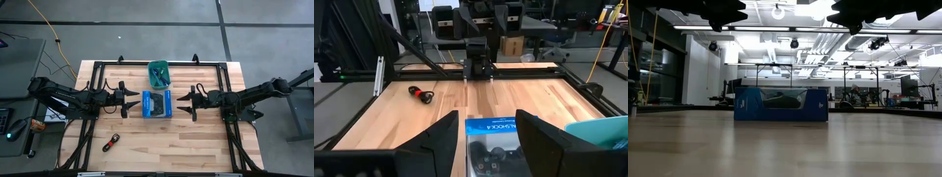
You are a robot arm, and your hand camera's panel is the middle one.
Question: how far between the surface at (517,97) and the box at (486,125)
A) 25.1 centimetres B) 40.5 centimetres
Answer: A) 25.1 centimetres

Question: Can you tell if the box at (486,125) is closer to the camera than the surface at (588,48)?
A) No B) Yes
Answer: B) Yes

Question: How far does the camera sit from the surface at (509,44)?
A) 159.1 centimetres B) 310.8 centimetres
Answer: B) 310.8 centimetres

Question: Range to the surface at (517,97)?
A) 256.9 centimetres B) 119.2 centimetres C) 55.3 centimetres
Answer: C) 55.3 centimetres

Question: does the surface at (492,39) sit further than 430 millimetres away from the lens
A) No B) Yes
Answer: B) Yes

